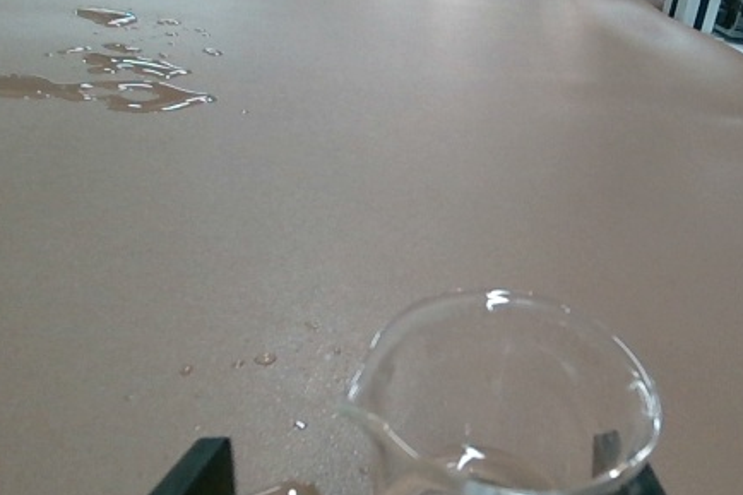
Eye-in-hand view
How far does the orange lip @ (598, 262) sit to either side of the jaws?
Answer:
I'd need a view that shows the orange lip, and this one doesn't.
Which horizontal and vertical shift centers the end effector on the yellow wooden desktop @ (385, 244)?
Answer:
I can't tell, because I don't see any yellow wooden desktop.
